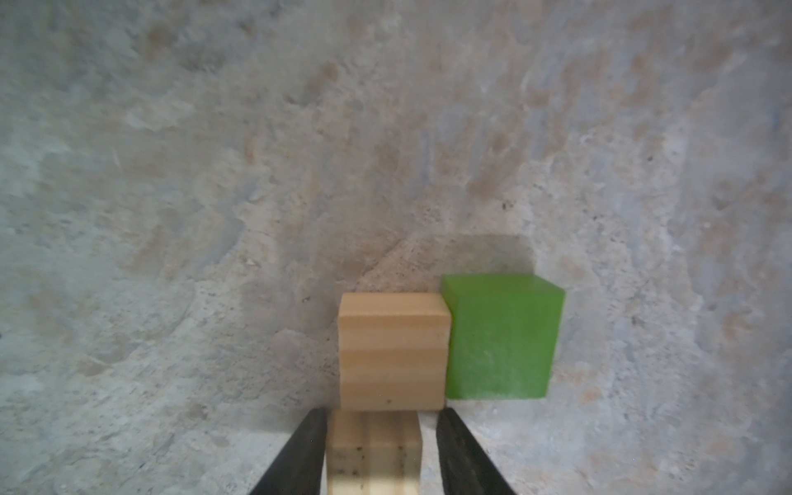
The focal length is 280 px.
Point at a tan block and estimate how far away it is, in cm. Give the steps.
Pixel: (372, 454)
Opposite edges: (326, 452), (421, 452)
Span in pixels = 421 - 326 = 95 px
True span ~ 2.8 cm
Distance = focal length * true span / span in pixels = 280 * 2.8 / 95 = 8.3 cm
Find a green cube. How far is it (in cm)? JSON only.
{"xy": [501, 338], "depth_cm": 7.5}
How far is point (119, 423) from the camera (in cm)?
9.5
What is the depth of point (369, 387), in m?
0.078
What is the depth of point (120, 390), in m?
0.091
